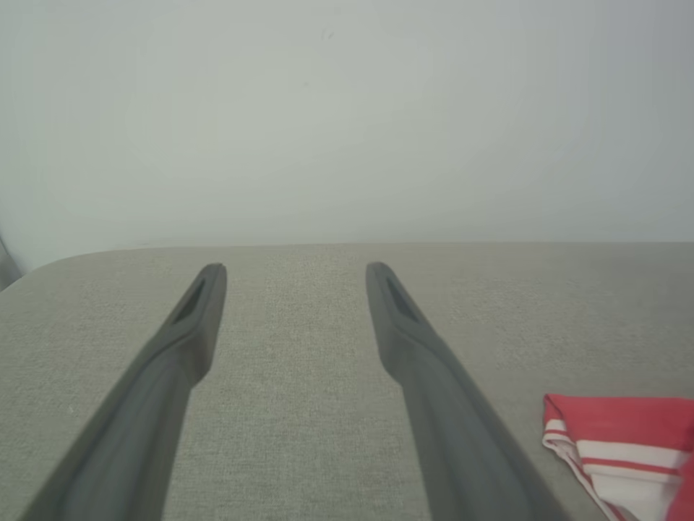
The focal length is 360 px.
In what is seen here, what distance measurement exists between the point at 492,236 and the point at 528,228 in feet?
0.214

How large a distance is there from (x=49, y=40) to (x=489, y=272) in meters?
0.706

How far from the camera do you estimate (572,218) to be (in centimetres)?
68.9

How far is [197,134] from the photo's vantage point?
56.0 cm

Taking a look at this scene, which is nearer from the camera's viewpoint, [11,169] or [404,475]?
[404,475]

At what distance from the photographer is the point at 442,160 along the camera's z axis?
61.4cm

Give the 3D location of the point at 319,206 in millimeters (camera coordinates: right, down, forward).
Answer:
(-50, -99, 640)

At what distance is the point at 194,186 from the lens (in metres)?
0.607

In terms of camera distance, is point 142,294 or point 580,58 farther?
point 580,58

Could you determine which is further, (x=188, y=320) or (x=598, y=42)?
(x=598, y=42)

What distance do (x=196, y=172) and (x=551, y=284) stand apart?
21.61 inches

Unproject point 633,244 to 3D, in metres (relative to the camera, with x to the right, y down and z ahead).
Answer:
(0.373, -0.022, 0.490)

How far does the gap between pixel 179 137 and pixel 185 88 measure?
8.0 cm

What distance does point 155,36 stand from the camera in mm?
484

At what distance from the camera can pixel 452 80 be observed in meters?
0.551

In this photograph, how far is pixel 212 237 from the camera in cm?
66.2

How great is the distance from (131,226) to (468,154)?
628 millimetres

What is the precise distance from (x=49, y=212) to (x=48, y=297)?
381 mm

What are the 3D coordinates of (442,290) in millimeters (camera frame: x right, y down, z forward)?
(96, 30, 374)

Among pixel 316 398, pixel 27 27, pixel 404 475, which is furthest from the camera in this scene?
pixel 27 27

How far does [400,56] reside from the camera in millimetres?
528

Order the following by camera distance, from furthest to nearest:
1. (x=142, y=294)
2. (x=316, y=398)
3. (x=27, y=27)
(x=27, y=27) → (x=142, y=294) → (x=316, y=398)

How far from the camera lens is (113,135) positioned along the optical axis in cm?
55.1
